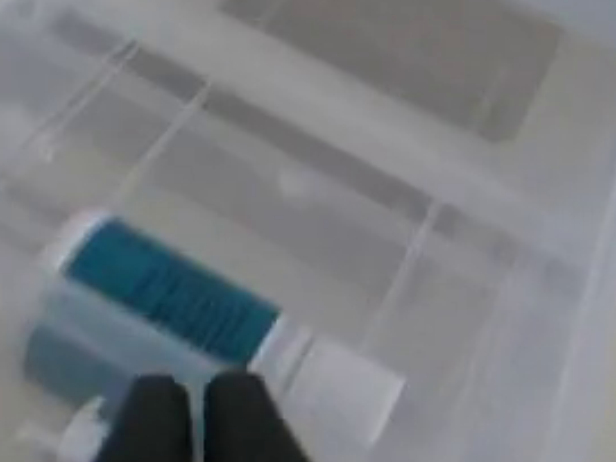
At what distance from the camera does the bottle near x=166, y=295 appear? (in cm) I'd say 21.5 centimetres.
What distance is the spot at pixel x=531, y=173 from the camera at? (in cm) About 31.0 centimetres from the camera.
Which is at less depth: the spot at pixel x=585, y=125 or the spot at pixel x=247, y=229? The spot at pixel x=585, y=125, it seems.
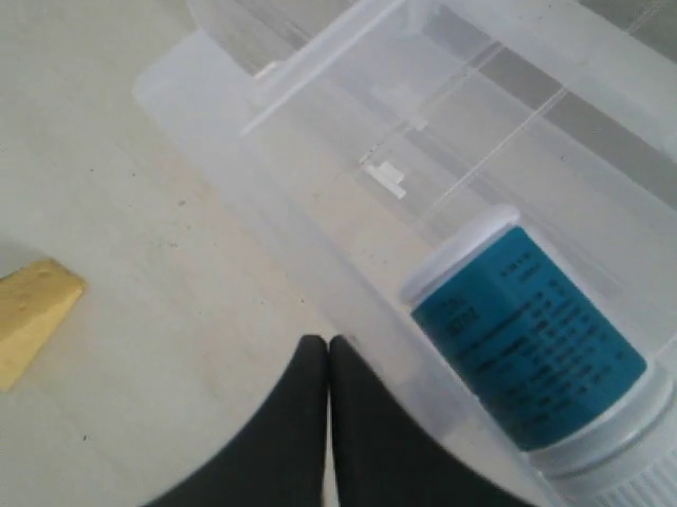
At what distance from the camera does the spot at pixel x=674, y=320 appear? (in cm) I'd say 29.2 centimetres.
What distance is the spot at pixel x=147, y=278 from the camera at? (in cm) About 31.0 centimetres from the camera.
